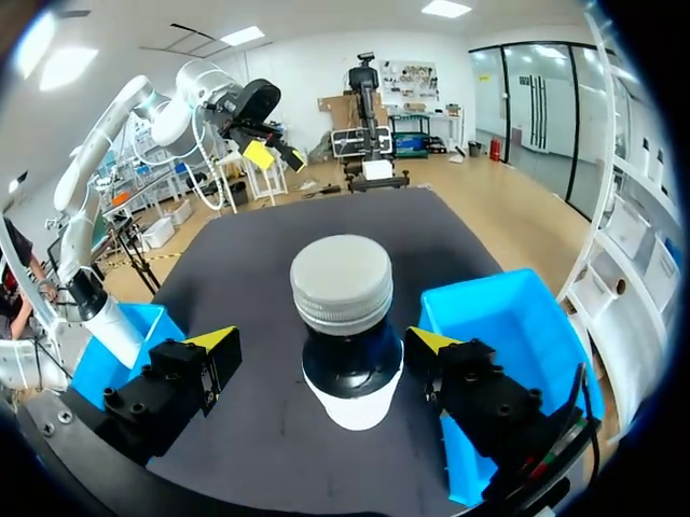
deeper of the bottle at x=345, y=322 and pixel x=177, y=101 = Pixel x=177, y=101
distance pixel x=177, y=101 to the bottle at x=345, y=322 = 0.53 m
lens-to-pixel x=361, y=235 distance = 0.46 m
